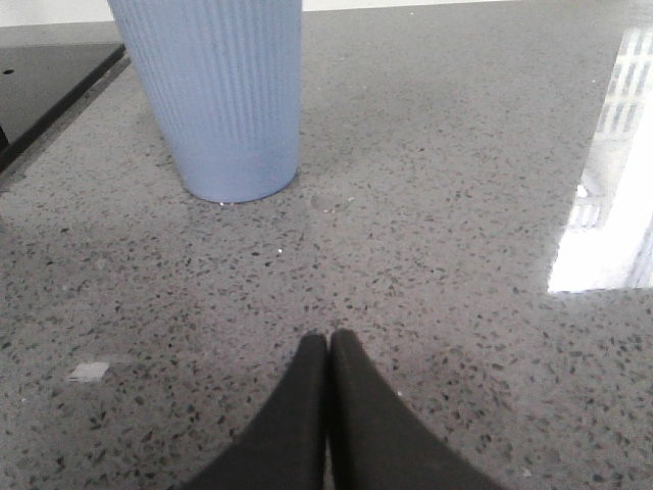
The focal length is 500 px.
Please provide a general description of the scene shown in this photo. The photo shows a speckled grey stone-like surface with a pale blue, vertically ribbed vessel standing on it, partly cut off by the top edge. A dark, flat object is visible at the upper left, and bright light reflects off the surface on the right. The dark tips of the gripper extend into view at the bottom.
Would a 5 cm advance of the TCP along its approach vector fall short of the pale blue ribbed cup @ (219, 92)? Yep
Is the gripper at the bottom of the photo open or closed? The gripper appears to be closed, with its dark tips meeting.
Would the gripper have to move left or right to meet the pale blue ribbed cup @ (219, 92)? Left
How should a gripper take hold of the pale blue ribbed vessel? Gently, by its sides, keeping it upright.
